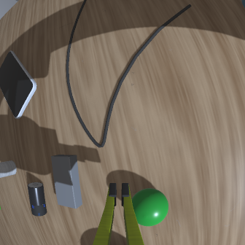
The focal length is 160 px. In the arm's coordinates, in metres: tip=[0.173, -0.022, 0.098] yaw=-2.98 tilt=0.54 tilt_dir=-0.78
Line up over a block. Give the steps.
Block: pixel (66, 180)
Spot straight below the gripper: (131, 175)
Offset right in the picture ≈ -0.078 m
Offset up in the picture ≈ -0.012 m
Picture right, in the arm's axes = (cos(yaw), sin(yaw)) = (cos(-2.98), sin(-2.98)) = (-0.987, -0.161)
Picture up, in the arm's axes = (-sin(yaw), cos(yaw)) = (0.161, -0.987)
Move = offset right × picture right + offset up × picture up = -0.078 × (-0.987, -0.161) + (-0.012) × (0.161, -0.987) = (0.075, 0.024) m
New position = tip + move = (0.173, -0.022) + (0.075, 0.024) = (0.248, 0.002) m
Length of the move = √(0.075² + 0.024²) = 0.079 m
Lined up before moving (within 0.02 m)? 0.079 ≥ 0.02, so no
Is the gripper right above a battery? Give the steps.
Battery: pixel (37, 198)
Spot straight below the gripper: (131, 175)
Offset right in the picture ≈ -0.136 m
Offset up in the picture ≈ -0.052 m
Picture right, in the arm's axes = (cos(yaw), sin(yaw)) = (cos(-2.98), sin(-2.98)) = (-0.987, -0.161)
Picture up, in the arm's axes = (-sin(yaw), cos(yaw)) = (0.161, -0.987)
Move = offset right × picture right + offset up × picture up = -0.136 × (-0.987, -0.161) + (-0.052) × (0.161, -0.987) = (0.126, 0.073) m
New position = tip + move = (0.173, -0.022) + (0.126, 0.073) = (0.299, 0.051) m
Length of the move = √(0.126² + 0.073²) = 0.146 m
Lined up (within 0.02 m)? 0.146 ≥ 0.02, so no
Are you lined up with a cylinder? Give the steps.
Cylinder: pixel (4, 169)
Spot straight below the gripper: (131, 175)
Offset right in the picture ≈ -0.218 m
Offset up in the picture ≈ -0.018 m (as if seen from straight overhead; perspective puts the point's pixel above the landing spot)
Picture right, in the arm's axes = (cos(yaw), sin(yaw)) = (cos(-2.98), sin(-2.98)) = (-0.987, -0.161)
Picture up, in the arm's axes = (-sin(yaw), cos(yaw)) = (0.161, -0.987)
Move = offset right × picture right + offset up × picture up = -0.218 × (-0.987, -0.161) + (-0.018) × (0.161, -0.987) = (0.212, 0.053) m
New position = tip + move = (0.173, -0.022) + (0.212, 0.053) = (0.385, 0.031) m
Length of the move = √(0.212² + 0.053²) = 0.219 m
Lined up (within 0.02 m)? 0.219 ≥ 0.02, so no
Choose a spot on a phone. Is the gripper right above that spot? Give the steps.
Phone: pixel (15, 84)
Spot straight below the gripper: (131, 175)
Offset right in the picture ≈ -0.210 m
Offset up in the picture ≈ 0.134 m
Picture right, in the arm's axes = (cos(yaw), sin(yaw)) = (cos(-2.98), sin(-2.98)) = (-0.987, -0.161)
Picture up, in the arm's axes = (-sin(yaw), cos(yaw)) = (0.161, -0.987)
Move = offset right × picture right + offset up × picture up = -0.210 × (-0.987, -0.161) + 0.134 × (0.161, -0.987) = (0.229, -0.098) m
New position = tip + move = (0.173, -0.022) + (0.229, -0.098) = (0.402, -0.120) m
Length of the move = √(0.229² + (-0.098)²) = 0.249 m
Lined up (within 0.02 m)? 0.249 ≥ 0.02, so no
